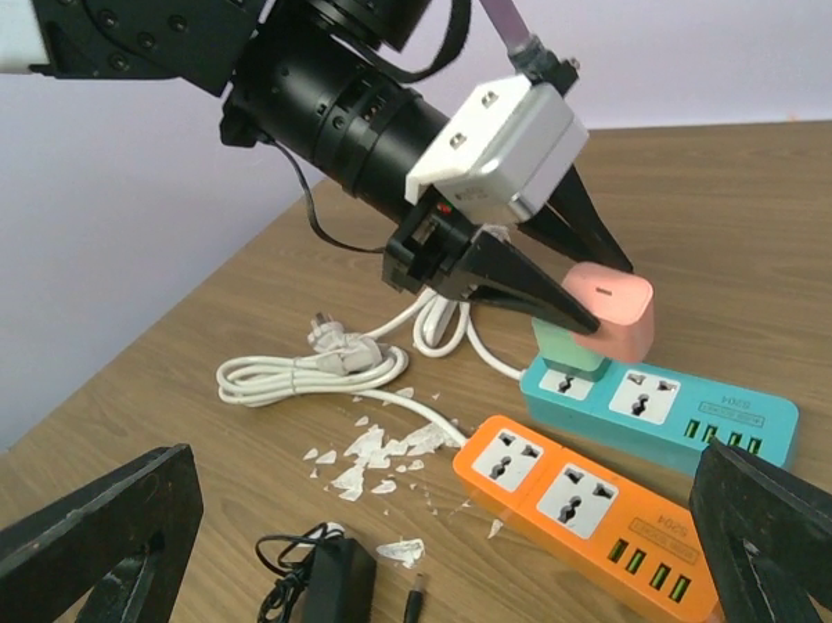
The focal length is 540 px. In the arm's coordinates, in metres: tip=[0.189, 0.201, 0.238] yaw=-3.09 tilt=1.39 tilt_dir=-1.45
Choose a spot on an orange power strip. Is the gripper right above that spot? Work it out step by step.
Orange power strip: at (619, 533)
Where the gripper would land: below the picture
Gap right in the picture ~ 0.022 m
Gap up in the picture ~ 0.086 m
Picture right, in the arm's axes = (cos(yaw), sin(yaw)) = (cos(-3.09), sin(-3.09)) = (-0.999, -0.052)
Picture up, in the arm's axes = (-sin(yaw), cos(yaw)) = (0.052, -0.999)
Move = gap right * picture right + gap up * picture up = 0.022 * (-0.999, -0.052) + 0.086 * (0.052, -0.999) = (-0.018, -0.087) m
Goal = tip + move = (0.189, 0.201) + (-0.018, -0.087) = (0.171, 0.114) m
Length of the move = sqrt((-0.018)**2 + (-0.087)**2) = 0.089 m
Lined up (within 0.02 m)? 0.089 >= 0.02, so no
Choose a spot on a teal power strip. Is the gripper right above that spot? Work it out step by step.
Teal power strip: at (656, 414)
Where the gripper would land: below the picture
Gap right in the picture ~ 0.061 m
Gap up in the picture ~ 0.151 m
Picture right, in the arm's axes = (cos(yaw), sin(yaw)) = (cos(-3.09), sin(-3.09)) = (-0.999, -0.052)
Picture up, in the arm's axes = (-sin(yaw), cos(yaw)) = (0.052, -0.999)
Move = gap right * picture right + gap up * picture up = 0.061 * (-0.999, -0.052) + 0.151 * (0.052, -0.999) = (-0.053, -0.154) m
Goal = tip + move = (0.189, 0.201) + (-0.053, -0.154) = (0.136, 0.047) m
Length of the move = sqrt((-0.053)**2 + (-0.154)**2) = 0.163 m
Lined up (within 0.02 m)? 0.163 >= 0.02, so no
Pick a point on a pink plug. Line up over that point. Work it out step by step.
Pink plug: at (616, 296)
Where the gripper would land: below the picture
Gap right in the picture ~ 0.052 m
Gap up in the picture ~ 0.148 m
Picture right, in the arm's axes = (cos(yaw), sin(yaw)) = (cos(-3.09), sin(-3.09)) = (-0.999, -0.052)
Picture up, in the arm's axes = (-sin(yaw), cos(yaw)) = (0.052, -0.999)
Move = gap right * picture right + gap up * picture up = 0.052 * (-0.999, -0.052) + 0.148 * (0.052, -0.999) = (-0.044, -0.151) m
Goal = tip + move = (0.189, 0.201) + (-0.044, -0.151) = (0.145, 0.050) m
Length of the move = sqrt((-0.044)**2 + (-0.151)**2) = 0.157 m
Already lined up (within 0.02 m)? 0.157 >= 0.02, so no
